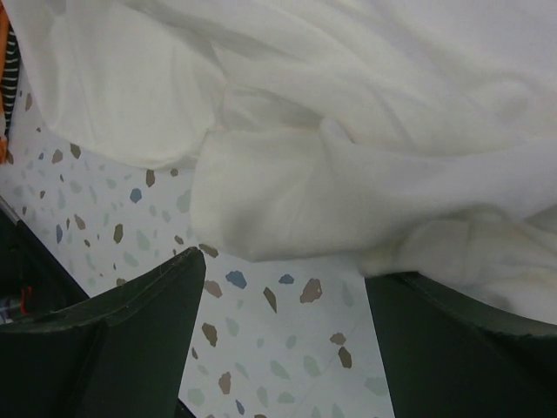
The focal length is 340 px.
Checking: how far is point [527, 56] from my camera right now in millimetres? -> 150
Which is at less depth: point [260, 178] or point [263, 301]? -> point [260, 178]
Say the depth of point [418, 303]. Answer in millimetres. -> 90
closest to cam between point [155, 98] and point [293, 178]? -> point [293, 178]
Point [293, 178] and point [260, 178]: distance in millimetres? -> 17
Give me the depth of point [133, 124]. Answer in millimetres. -> 283
